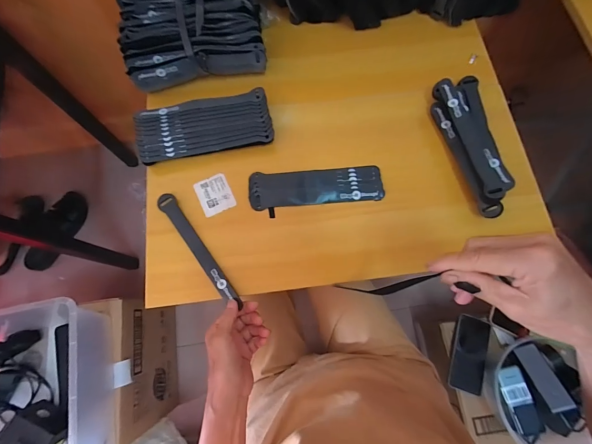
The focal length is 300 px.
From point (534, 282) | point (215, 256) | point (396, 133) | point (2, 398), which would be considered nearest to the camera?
point (534, 282)

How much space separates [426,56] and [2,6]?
80.5 cm

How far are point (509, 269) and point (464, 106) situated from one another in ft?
1.173

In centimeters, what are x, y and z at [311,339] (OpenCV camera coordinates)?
(3.0, 22.3, 57.2)

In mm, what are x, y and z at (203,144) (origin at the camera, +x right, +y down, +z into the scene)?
(-141, -119, 459)

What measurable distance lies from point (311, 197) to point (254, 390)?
29.8 cm

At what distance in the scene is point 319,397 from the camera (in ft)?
1.195

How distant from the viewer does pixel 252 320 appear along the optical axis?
402 mm

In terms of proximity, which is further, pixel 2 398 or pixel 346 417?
pixel 2 398

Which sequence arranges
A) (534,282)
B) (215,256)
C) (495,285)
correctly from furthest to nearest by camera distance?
(215,256)
(495,285)
(534,282)

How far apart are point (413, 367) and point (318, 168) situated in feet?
1.082

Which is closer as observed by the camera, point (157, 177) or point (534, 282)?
point (534, 282)

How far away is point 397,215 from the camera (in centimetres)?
44.3

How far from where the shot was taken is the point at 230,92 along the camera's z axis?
525mm

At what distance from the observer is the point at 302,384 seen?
397 millimetres

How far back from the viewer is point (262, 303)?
483 mm

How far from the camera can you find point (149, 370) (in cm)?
69.5

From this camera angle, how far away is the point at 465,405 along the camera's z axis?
2.196 ft

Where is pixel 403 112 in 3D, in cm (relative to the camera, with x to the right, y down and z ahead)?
(17.9, -18.3, 50.1)

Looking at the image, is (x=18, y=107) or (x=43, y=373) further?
(x=18, y=107)

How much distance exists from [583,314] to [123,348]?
0.704 meters

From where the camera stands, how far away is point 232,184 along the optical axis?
0.459m

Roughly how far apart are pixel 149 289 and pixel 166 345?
47.4 centimetres
